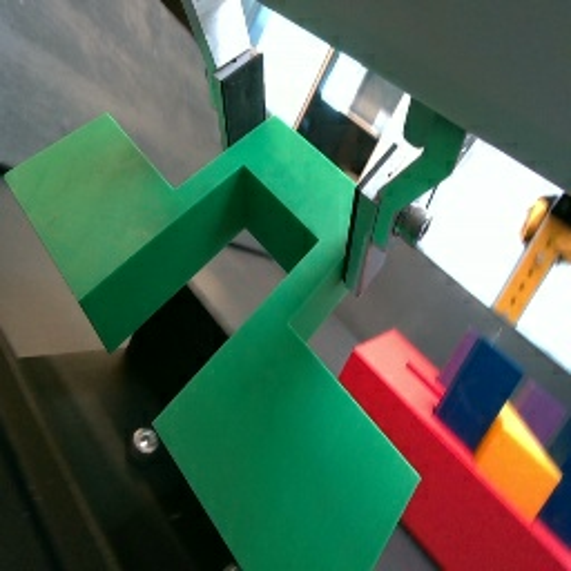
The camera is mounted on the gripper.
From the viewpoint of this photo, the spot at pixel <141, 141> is 348 mm away.
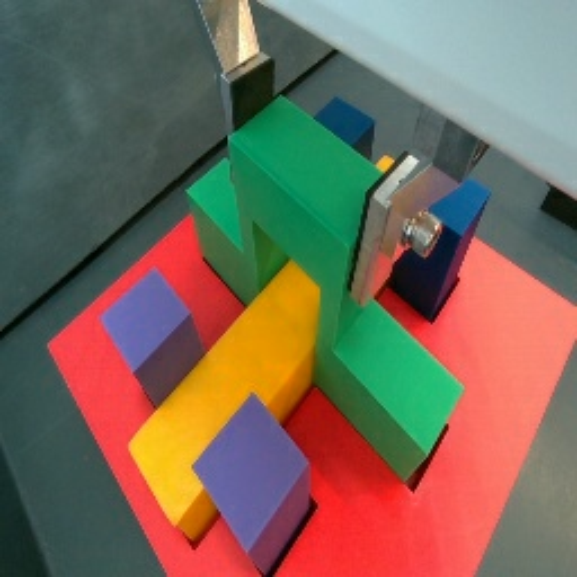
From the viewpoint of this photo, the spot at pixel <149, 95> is 336 mm away.
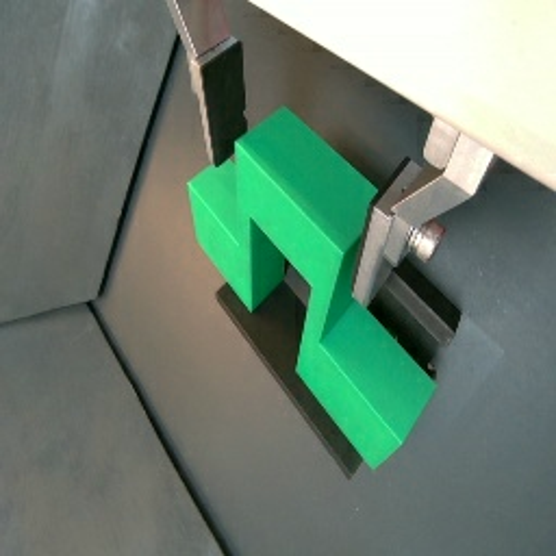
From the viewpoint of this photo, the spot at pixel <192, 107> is 281 mm away.
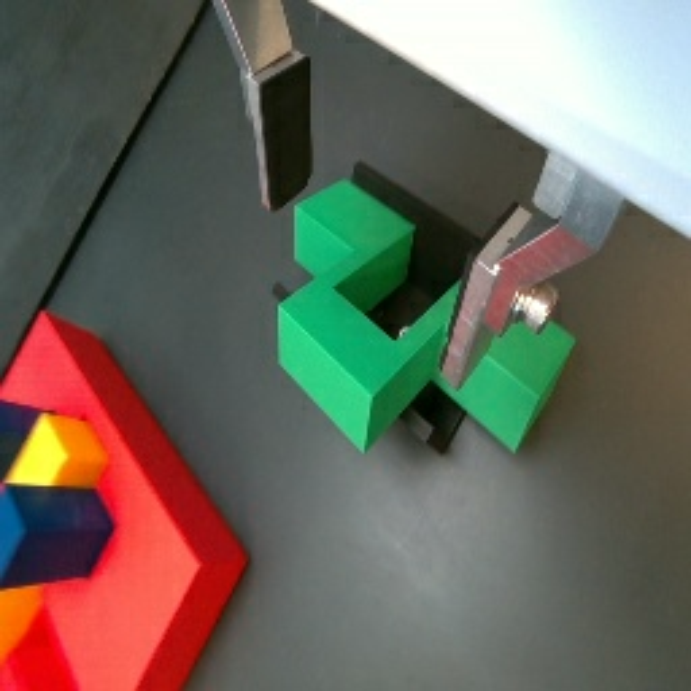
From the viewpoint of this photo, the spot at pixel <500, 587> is 227 mm away.
